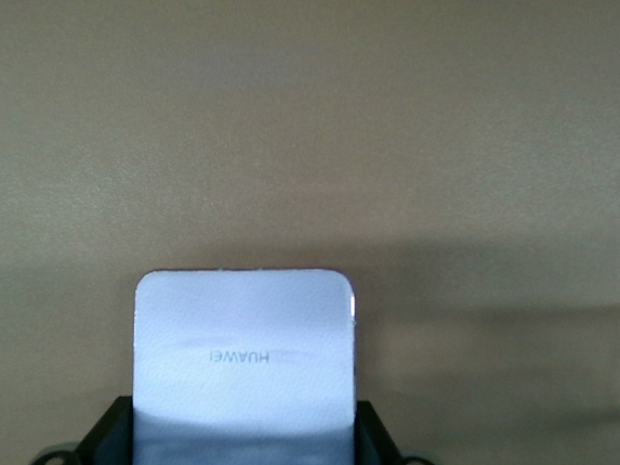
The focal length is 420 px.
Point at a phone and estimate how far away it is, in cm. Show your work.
Pixel: (246, 371)
Endpoints: (133, 394), (354, 394)
Apparent span = 354 - 133 = 221 px
Physical span ≈ 7.2 cm
Distance from the camera = focal length · physical span / apparent span = 420 · 7.2 / 221 = 13.7 cm
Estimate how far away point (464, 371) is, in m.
0.16
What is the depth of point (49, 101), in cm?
15.2
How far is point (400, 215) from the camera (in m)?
0.15
